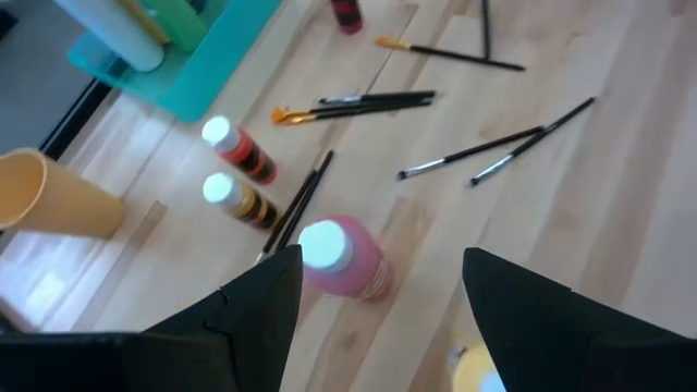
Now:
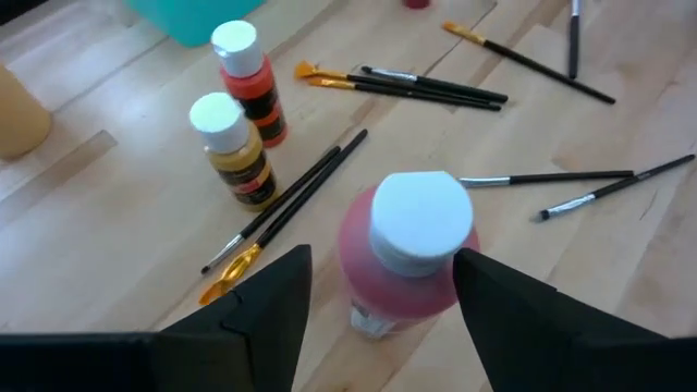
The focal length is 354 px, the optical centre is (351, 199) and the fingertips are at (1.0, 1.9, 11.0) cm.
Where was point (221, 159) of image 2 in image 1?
[231, 212]
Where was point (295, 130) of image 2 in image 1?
[282, 164]
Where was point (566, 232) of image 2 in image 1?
[495, 189]
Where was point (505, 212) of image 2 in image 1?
[445, 186]
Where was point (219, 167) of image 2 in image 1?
[233, 216]
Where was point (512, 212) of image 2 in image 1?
[450, 185]
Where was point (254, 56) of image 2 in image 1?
[232, 137]
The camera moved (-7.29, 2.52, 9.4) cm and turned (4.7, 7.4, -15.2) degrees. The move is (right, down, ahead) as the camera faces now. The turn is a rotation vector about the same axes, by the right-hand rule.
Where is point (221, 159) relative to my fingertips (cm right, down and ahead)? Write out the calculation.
Match in image 1: (231, 212)
Lens distortion: small
Without the rotation = (231, 212) rotated by (-4.7, -7.4, 15.2) degrees = (174, 202)
Parallax in x = 174 - 221 = -47 px
Pixels from centre = 174 - 351 = -177 px
Depth = (focal length * move right - pixels from centre * move ahead) / parallax = (354 * (-7.29) - (-177) * 9.4) / (-47) = (-2580.66 - (-1663.8)) / (-47) = -916.86 / (-47) = 19.5 cm
Right of the camera = (x - centre x) * depth / focal length = (221 - 351) * 19.5 / 354 = -7.2 cm
Down from the camera = (y - centre y) * depth / focal length = (159 - 199) * 19.5 / 354 = -2.2 cm
Offset = (right, down, depth) - fingertips = (-7.2, -2.2, 19.5) - (1.0, 1.9, 11.0) = (-8.2, -4.1, 8.5) cm
Is that point where the fingertips would close? no
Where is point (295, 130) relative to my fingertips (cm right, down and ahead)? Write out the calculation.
Match in image 1: (282, 164)
Lens distortion: small
Without the rotation = (282, 164) rotated by (-4.7, -7.4, 15.2) degrees = (242, 169)
Parallax in x = 242 - 295 = -53 px
Pixels from centre = 242 - 351 = -109 px
Depth = (focal length * move right - pixels from centre * move ahead) / parallax = (354 * (-7.29) - (-109) * 9.4) / (-53) = (-2580.66 - (-1024.6)) / (-53) = -1556.06 / (-53) = 29.4 cm
Right of the camera = (x - centre x) * depth / focal length = (295 - 351) * 29.4 / 354 = -4.7 cm
Down from the camera = (y - centre y) * depth / focal length = (130 - 199) * 29.4 / 354 = -5.7 cm
Offset = (right, down, depth) - fingertips = (-4.7, -5.7, 29.4) - (1.0, 1.9, 11.0) = (-5.7, -7.6, 18.4) cm
Is that point where the fingertips would close? no
